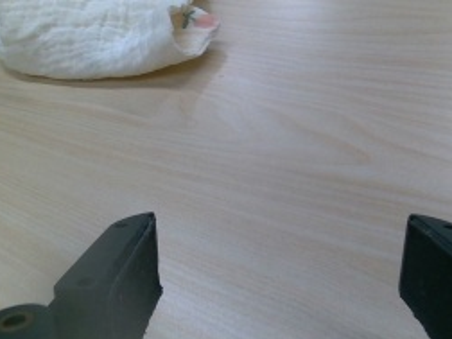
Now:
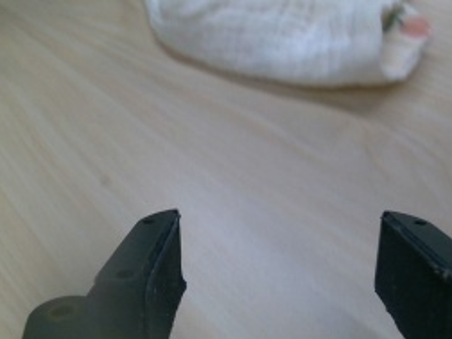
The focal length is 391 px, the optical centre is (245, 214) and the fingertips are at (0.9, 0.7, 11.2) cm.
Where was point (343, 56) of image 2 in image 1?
[149, 44]
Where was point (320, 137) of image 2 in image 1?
[143, 107]
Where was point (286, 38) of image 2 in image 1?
[108, 43]
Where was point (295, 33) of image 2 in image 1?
[115, 38]
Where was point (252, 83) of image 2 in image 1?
[88, 84]
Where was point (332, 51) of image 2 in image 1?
[141, 43]
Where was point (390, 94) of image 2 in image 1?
[196, 70]
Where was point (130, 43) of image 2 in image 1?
out of view
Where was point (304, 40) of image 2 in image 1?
[122, 42]
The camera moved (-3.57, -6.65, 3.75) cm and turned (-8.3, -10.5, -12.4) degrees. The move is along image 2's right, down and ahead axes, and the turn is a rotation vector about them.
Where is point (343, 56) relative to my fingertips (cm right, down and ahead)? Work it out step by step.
Same point in image 1: (149, 44)
Lens distortion: small
Without the rotation = (149, 44) rotated by (8.3, 10.5, 12.4) degrees = (264, -34)
Disparity in y = -34 - 56 = -90 px
Pixels from centre = -34 - 214 = -248 px
Depth = (focal length * move down - pixels from centre * move ahead) / disparity = (391 * (-6.65) - (-248) * 3.75) / (-90) = (-2600.15 - (-930)) / (-90) = -1670.15 / (-90) = 18.6 cm
Right of the camera = (x - centre x) * depth / focal length = (343 - 245) * 18.6 / 391 = 4.7 cm
Down from the camera = (y - centre y) * depth / focal length = (56 - 214) * 18.6 / 391 = -7.5 cm
Offset = (right, down, depth) - fingertips = (4.7, -7.5, 18.6) - (0.9, 0.7, 11.2) = (3.8, -8.2, 7.4) cm
Is that point where the fingertips would close? no
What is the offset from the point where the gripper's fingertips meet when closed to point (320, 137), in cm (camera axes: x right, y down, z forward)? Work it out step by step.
Same point in image 1: (143, 107)
Lens distortion: small
Without the rotation = (143, 107) rotated by (8.3, 10.5, 12.4) degrees = (245, 34)
Disparity in y = 34 - 137 = -103 px
Pixels from centre = 34 - 214 = -180 px
Depth = (focal length * move down - pixels from centre * move ahead) / disparity = (391 * (-6.65) - (-180) * 3.75) / (-103) = (-2600.15 - (-675)) / (-103) = -1925.15 / (-103) = 18.7 cm
Right of the camera = (x - centre x) * depth / focal length = (320 - 245) * 18.7 / 391 = 3.6 cm
Down from the camera = (y - centre y) * depth / focal length = (137 - 214) * 18.7 / 391 = -3.7 cm
Offset = (right, down, depth) - fingertips = (3.6, -3.7, 18.7) - (0.9, 0.7, 11.2) = (2.7, -4.4, 7.5) cm
Is that point where the fingertips would close? no
